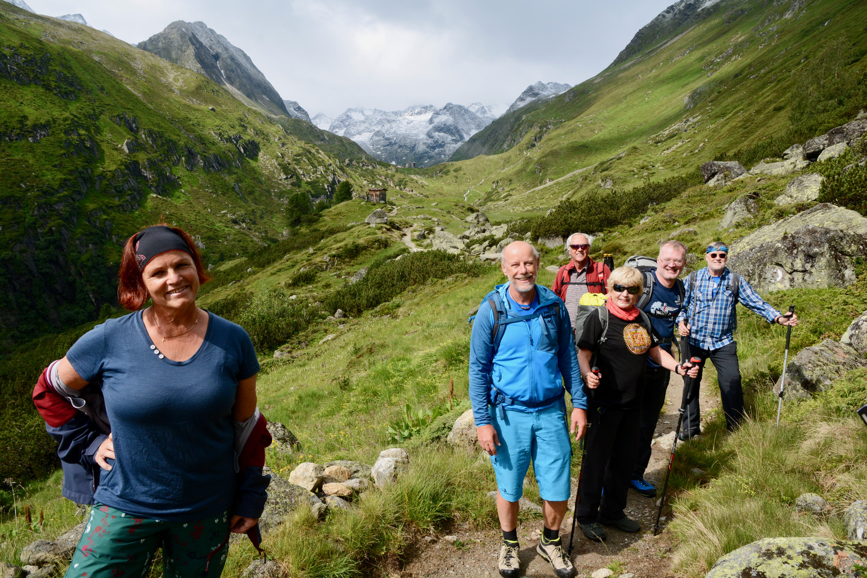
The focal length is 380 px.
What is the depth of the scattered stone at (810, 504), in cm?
363.3
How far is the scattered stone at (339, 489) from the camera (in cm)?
482.0
